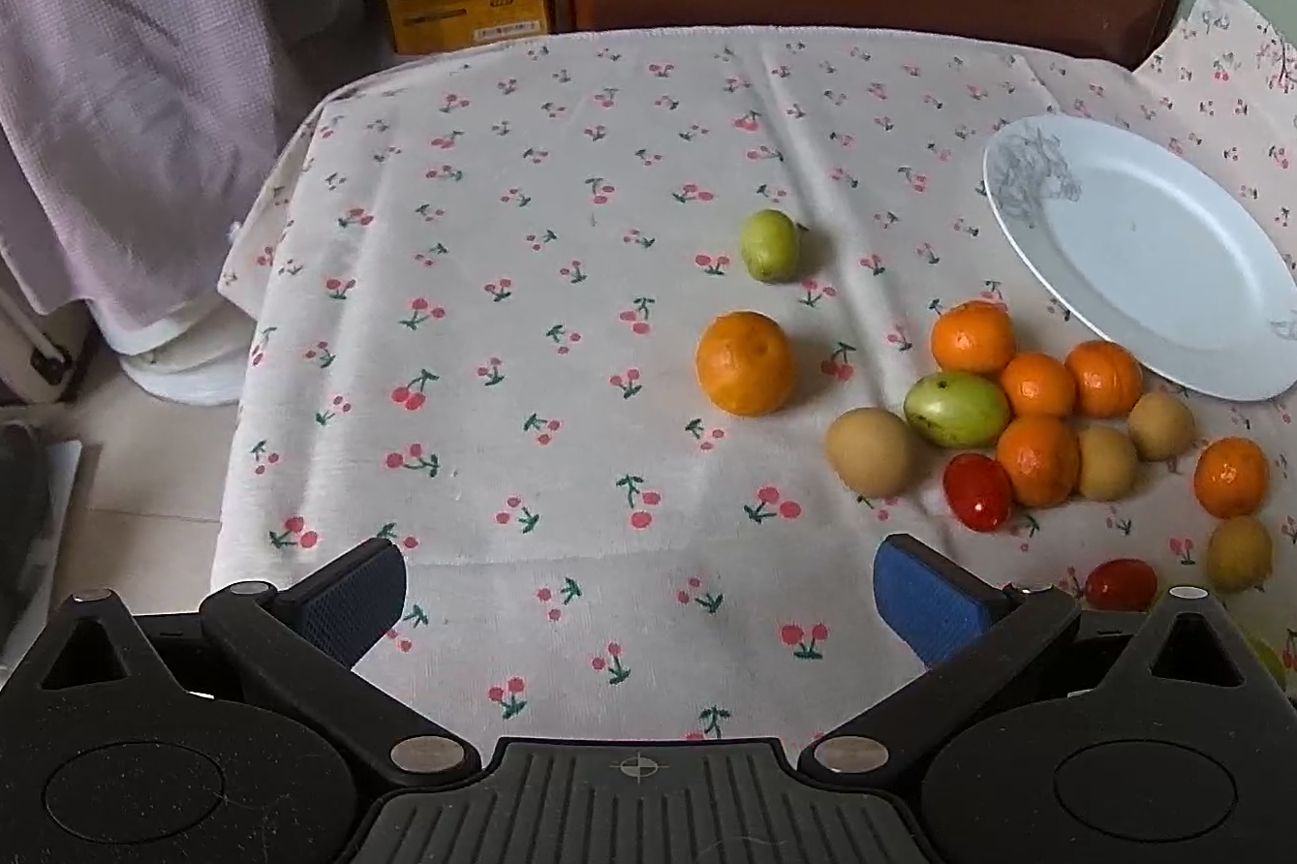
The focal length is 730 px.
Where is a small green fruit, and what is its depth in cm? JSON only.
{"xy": [768, 246], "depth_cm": 28.0}
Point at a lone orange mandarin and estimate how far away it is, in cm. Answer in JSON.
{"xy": [745, 364], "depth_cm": 23.4}
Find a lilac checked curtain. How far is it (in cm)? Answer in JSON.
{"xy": [89, 108], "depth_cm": 39.4}
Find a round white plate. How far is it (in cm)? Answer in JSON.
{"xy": [1143, 262], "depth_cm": 30.1}
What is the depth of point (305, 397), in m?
0.249
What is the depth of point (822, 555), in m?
0.216
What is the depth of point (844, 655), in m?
0.196
